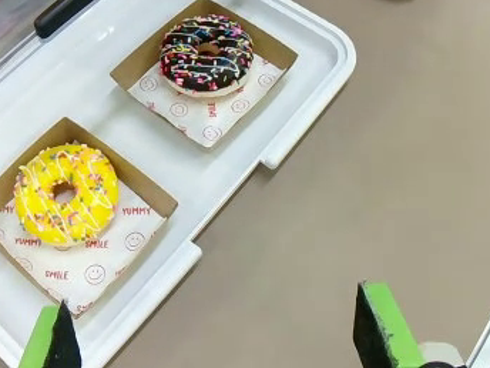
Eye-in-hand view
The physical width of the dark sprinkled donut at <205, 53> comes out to 9.0 cm.
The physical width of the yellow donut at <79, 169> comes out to 9.2 cm.
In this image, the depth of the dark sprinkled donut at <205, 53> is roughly 49.6 cm.
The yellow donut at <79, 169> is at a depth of 44.3 cm.
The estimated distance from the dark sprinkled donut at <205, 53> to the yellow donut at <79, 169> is 16.6 cm.
